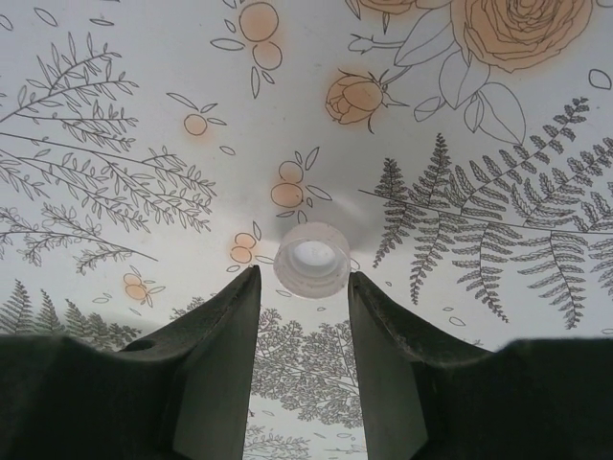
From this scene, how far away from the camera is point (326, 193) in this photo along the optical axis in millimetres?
148

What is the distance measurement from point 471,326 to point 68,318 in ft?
0.678

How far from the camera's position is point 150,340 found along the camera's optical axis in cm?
7.7

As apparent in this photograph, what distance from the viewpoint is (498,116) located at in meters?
0.127

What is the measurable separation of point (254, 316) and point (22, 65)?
121 mm

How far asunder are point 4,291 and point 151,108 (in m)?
0.139

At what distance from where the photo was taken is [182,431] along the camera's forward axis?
6.3 cm

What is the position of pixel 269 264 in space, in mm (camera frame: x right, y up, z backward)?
(-17, -16, -168)

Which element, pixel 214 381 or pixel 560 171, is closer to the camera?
pixel 214 381

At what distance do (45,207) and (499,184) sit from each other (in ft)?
0.617

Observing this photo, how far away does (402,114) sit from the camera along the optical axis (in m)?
0.129

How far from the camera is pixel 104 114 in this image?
139mm

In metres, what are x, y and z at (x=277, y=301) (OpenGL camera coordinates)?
(-0.015, -0.035, -0.179)

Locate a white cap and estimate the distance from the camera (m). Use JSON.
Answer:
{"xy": [313, 260], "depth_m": 0.149}

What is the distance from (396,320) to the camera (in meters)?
0.092

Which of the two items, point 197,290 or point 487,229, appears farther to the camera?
point 197,290

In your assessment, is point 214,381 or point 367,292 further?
point 367,292

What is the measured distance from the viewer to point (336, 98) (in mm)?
129
